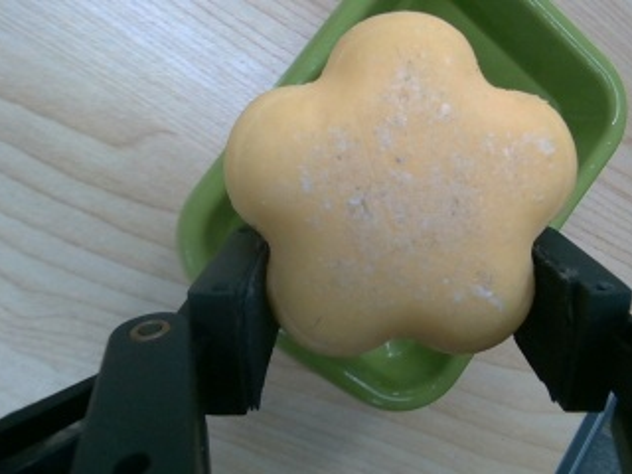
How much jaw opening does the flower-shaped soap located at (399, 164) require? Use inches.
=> approx. 2.5in
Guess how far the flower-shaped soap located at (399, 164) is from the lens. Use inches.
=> approx. 2.9in
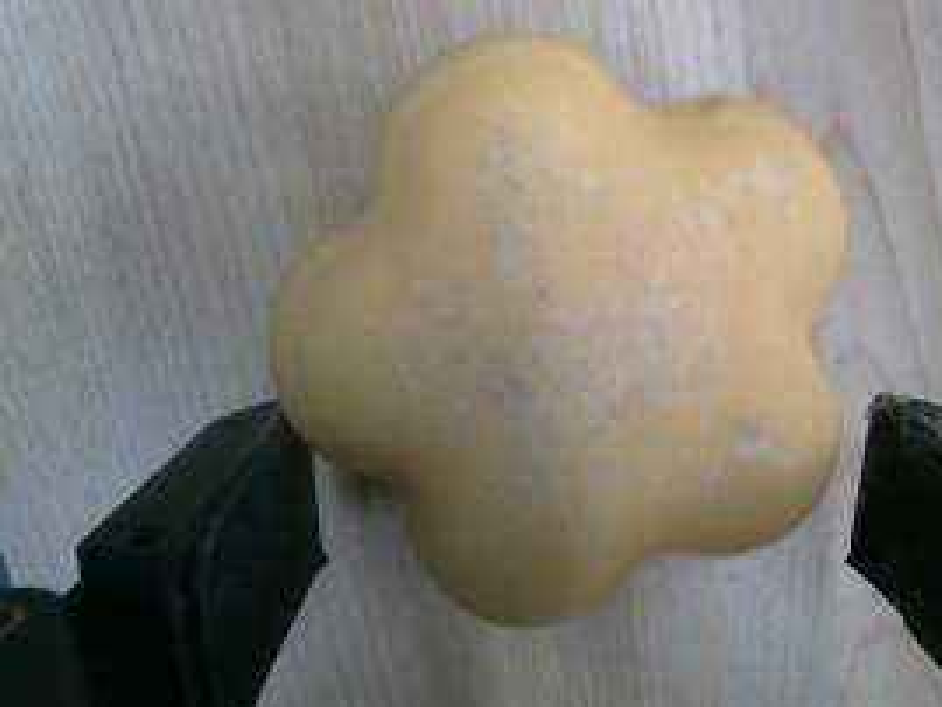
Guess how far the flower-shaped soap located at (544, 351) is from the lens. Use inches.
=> approx. 3.0in
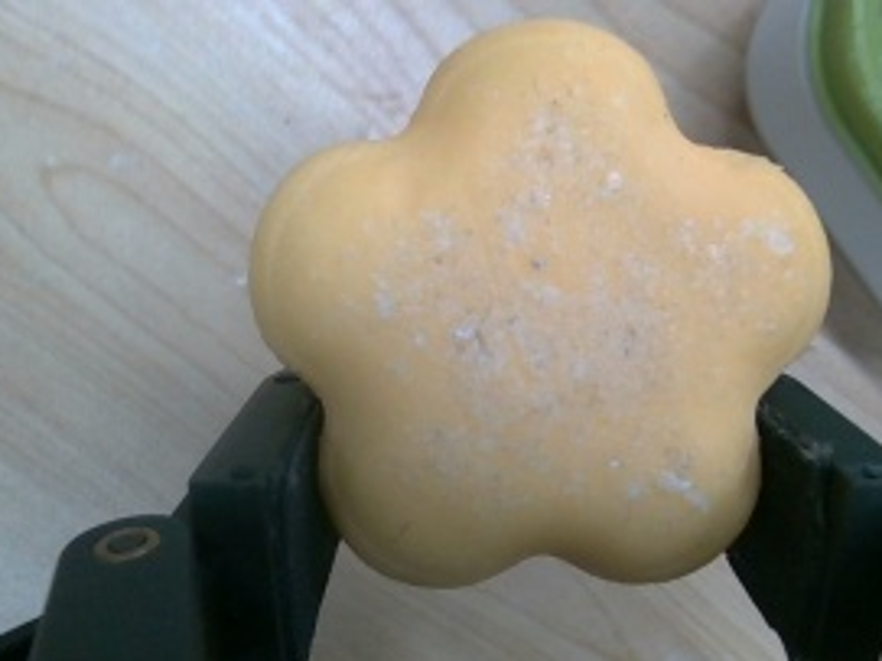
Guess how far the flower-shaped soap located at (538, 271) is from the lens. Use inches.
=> approx. 2.9in
